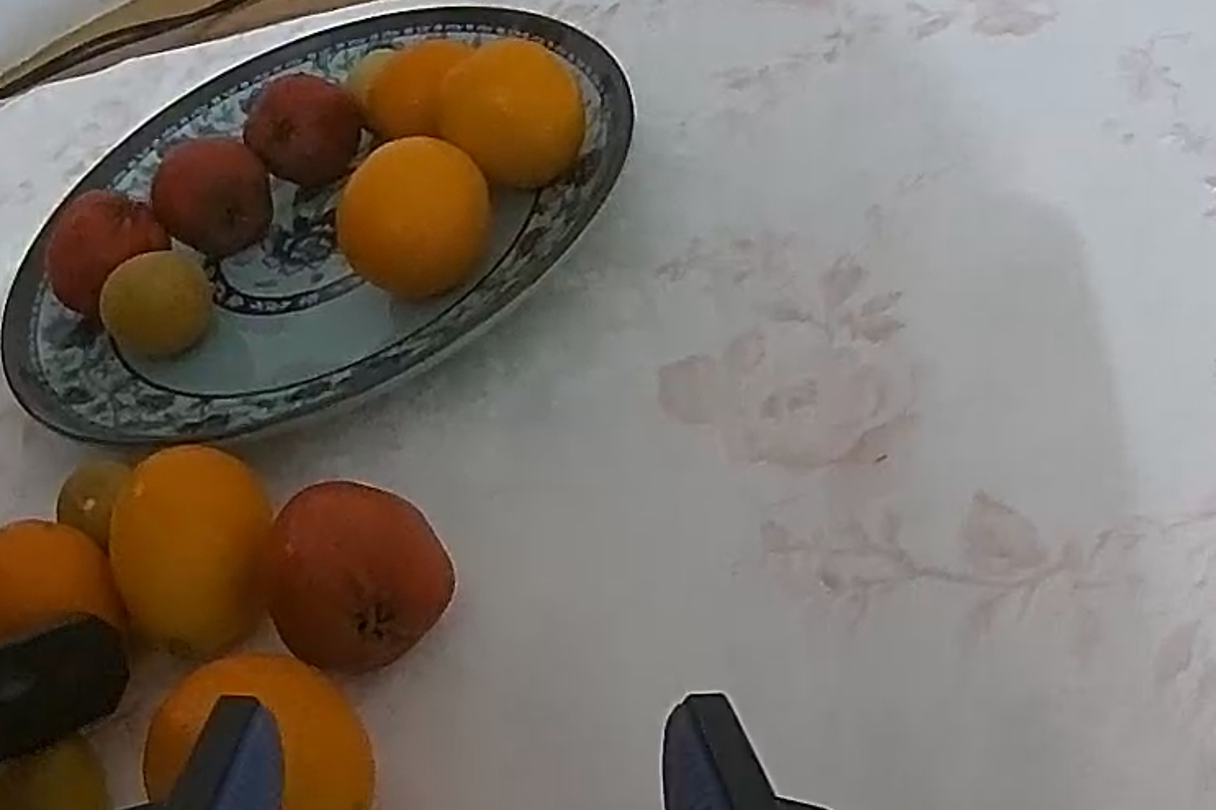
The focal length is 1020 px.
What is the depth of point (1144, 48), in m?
0.22
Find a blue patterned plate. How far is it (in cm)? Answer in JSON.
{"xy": [308, 341], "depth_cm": 23.0}
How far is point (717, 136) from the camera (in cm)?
24.3
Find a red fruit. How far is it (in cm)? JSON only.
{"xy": [354, 570], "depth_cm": 16.0}
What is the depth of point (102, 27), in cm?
47.6
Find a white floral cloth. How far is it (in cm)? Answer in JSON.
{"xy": [1152, 459], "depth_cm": 15.0}
